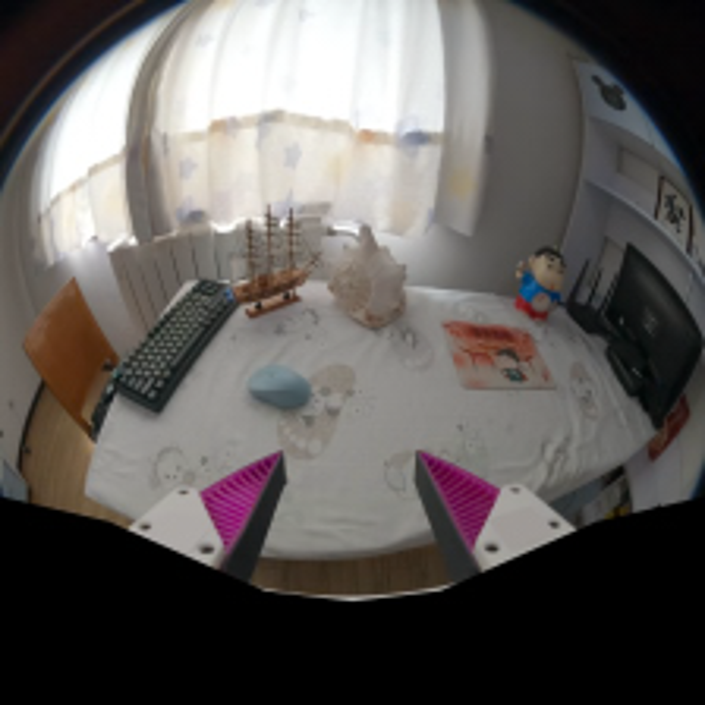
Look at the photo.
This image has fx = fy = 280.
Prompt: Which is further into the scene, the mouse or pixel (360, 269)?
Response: Comparing the mouse with pixel (360, 269), the object at greater depth is pixel (360, 269).

